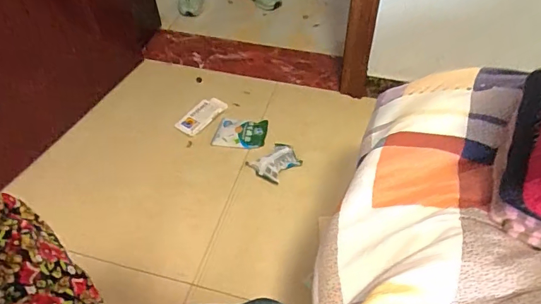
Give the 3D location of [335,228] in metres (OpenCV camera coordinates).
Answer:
(0.087, 0.103, 0.565)

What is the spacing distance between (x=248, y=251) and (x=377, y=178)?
0.627 m

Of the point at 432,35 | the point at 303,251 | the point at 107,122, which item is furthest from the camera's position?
the point at 107,122

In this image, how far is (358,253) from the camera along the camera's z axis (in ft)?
1.722

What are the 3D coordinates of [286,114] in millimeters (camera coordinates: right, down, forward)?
(53, -121, 1370)

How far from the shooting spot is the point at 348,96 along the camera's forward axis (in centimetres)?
141.9

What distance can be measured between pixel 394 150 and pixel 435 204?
10.9cm

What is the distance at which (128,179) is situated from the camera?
1241 millimetres

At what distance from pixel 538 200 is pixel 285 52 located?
1216 mm

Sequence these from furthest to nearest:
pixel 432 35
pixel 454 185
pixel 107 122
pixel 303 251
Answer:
1. pixel 107 122
2. pixel 432 35
3. pixel 303 251
4. pixel 454 185

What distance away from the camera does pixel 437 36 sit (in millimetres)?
1304

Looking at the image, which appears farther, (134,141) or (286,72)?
(286,72)

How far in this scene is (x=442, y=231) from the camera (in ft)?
1.599

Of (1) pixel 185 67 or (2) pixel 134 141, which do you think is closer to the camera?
(2) pixel 134 141

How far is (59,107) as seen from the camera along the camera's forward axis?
1.171 meters

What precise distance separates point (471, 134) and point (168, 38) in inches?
50.55

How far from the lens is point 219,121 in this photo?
1.328 meters

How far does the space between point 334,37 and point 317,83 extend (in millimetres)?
509

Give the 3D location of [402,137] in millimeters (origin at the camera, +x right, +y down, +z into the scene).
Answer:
(194, -21, 623)

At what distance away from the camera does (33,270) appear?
0.280 meters

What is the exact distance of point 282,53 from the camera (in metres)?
1.559

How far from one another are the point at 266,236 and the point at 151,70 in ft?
2.607

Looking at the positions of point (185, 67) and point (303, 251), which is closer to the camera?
point (303, 251)
